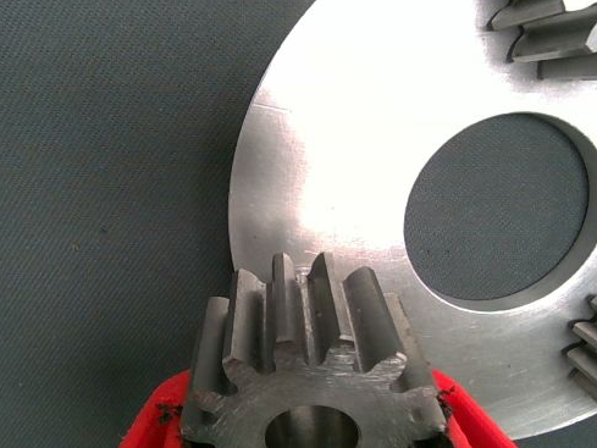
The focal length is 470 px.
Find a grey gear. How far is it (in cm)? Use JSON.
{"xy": [311, 393], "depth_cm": 7.1}
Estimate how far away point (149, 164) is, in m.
0.117
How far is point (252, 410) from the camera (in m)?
0.073
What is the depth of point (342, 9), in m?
0.098
